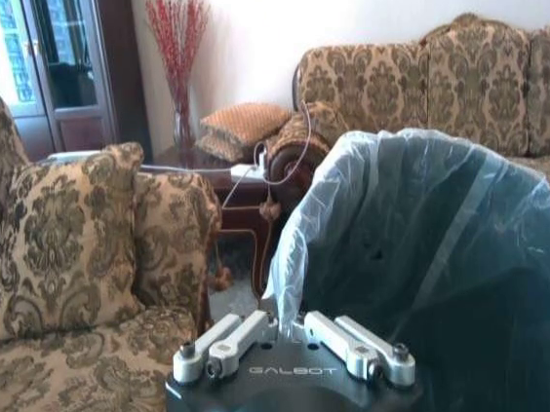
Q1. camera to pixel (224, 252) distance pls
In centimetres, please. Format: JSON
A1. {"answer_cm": 162.8}

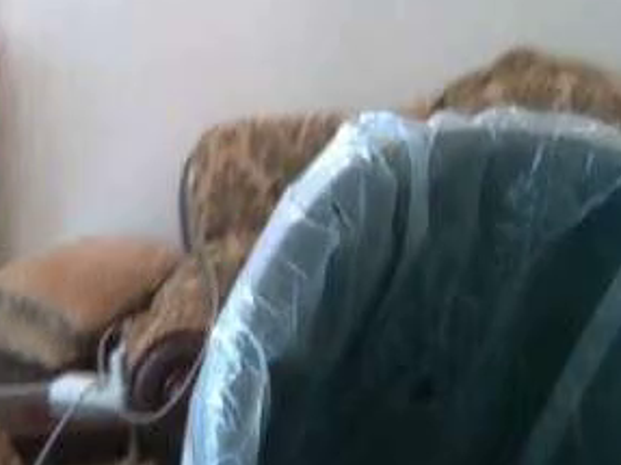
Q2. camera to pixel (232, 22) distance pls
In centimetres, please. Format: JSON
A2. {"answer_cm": 221.4}

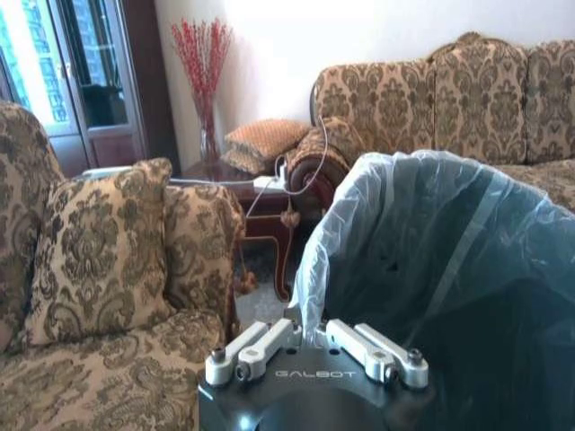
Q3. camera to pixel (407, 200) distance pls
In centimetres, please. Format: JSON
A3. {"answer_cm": 23.4}

